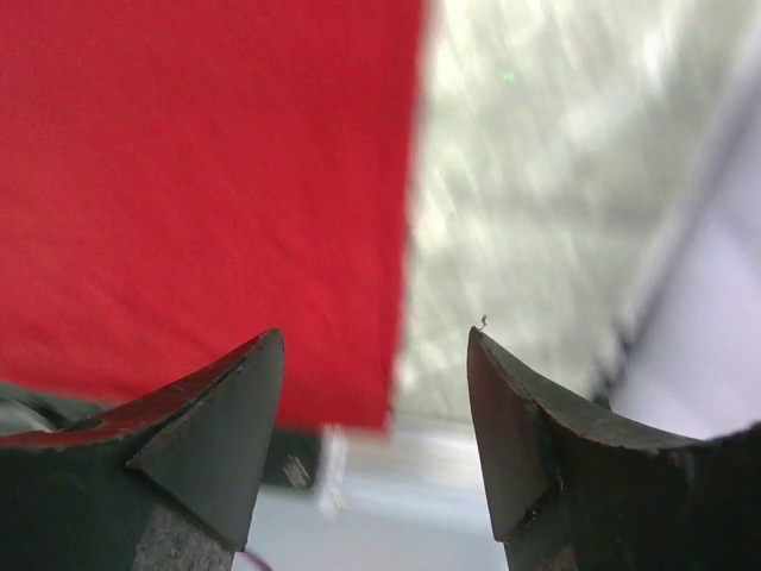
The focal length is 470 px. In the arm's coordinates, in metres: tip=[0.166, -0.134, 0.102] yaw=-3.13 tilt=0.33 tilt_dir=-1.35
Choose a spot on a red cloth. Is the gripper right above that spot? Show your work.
Red cloth: pixel (205, 154)
Where the gripper would land: (394, 219)
Gap right in the picture ≈ -0.089 m
Gap up in the picture ≈ 0.032 m
Picture right, in the arm's axes = (cos(yaw), sin(yaw)) = (cos(-3.13), sin(-3.13)) = (-1.000, -0.012)
Picture up, in the arm's axes = (-sin(yaw), cos(yaw)) = (0.012, -1.000)
Move = gap right × picture right + gap up × picture up = -0.089 × (-1.000, -0.012) + 0.032 × (0.012, -1.000) = (0.089, -0.031) m
Goal = tip + move = (0.166, -0.134) + (0.089, -0.031) = (0.255, -0.165) m
Length of the move = √(0.089² + (-0.031)²) = 0.094 m
Lined up (within 0.02 m)? 0.094 ≥ 0.02, so no
